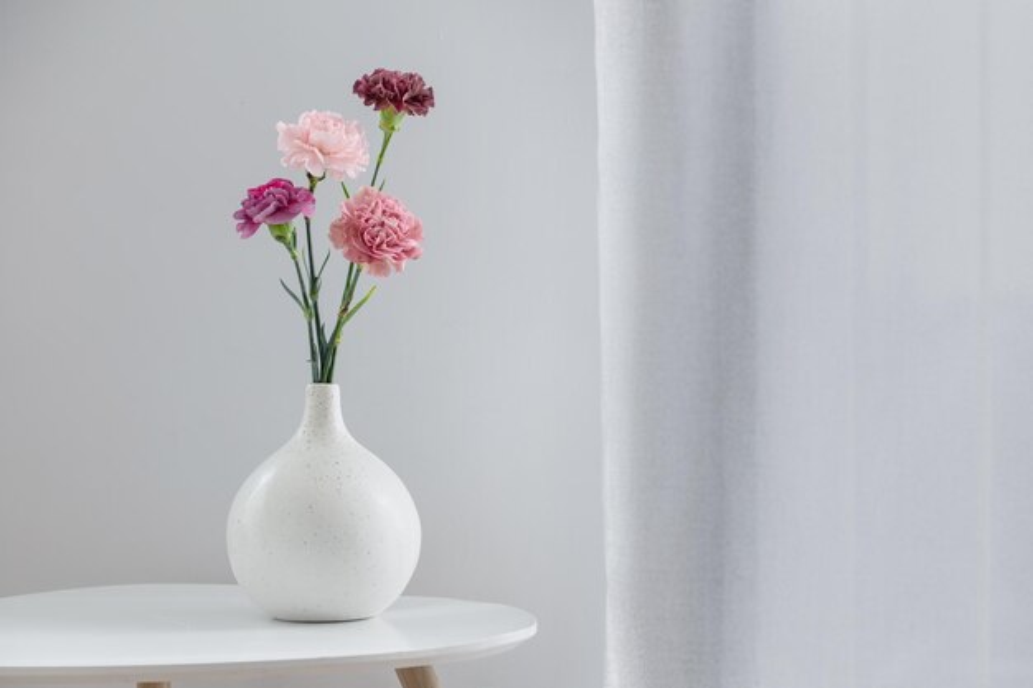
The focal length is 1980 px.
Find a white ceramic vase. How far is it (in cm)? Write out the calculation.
Position in the image: (324, 523)
Endpoints: (320, 385), (324, 621)
Apparent size = sqrt((324 - 320)**2 + (621 - 385)**2) = 236 px
True size ~ 17.4 cm
Depth = focal length * true size / apparent size = 1980 * 17.4 / 236 = 146.0 cm
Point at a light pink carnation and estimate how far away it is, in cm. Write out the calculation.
Position in the image: (377, 231)
Endpoints: (340, 210), (418, 256)
Apparent size = sqrt((418 - 340)**2 + (256 - 210)**2) = 91 px
True size ~ 6.8 cm
Depth = focal length * true size / apparent size = 1980 * 6.8 / 91 = 148.0 cm
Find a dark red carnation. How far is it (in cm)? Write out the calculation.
Position in the image: (395, 91)
Endpoints: (355, 83), (433, 99)
Apparent size = sqrt((433 - 355)**2 + (99 - 83)**2) = 80 px
True size ~ 6.1 cm
Depth = focal length * true size / apparent size = 1980 * 6.1 / 80 = 151.0 cm
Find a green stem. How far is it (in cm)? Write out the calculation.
Position in the image: (314, 286)
Endpoints: (309, 175), (317, 380)
Apparent size = sqrt((317 - 309)**2 + (380 - 175)**2) = 205 px
True size ~ 15.8 cm
Depth = focal length * true size / apparent size = 1980 * 15.8 / 205 = 152.6 cm
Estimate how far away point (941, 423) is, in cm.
127.3
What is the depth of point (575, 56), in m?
1.702
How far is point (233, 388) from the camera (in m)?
1.711
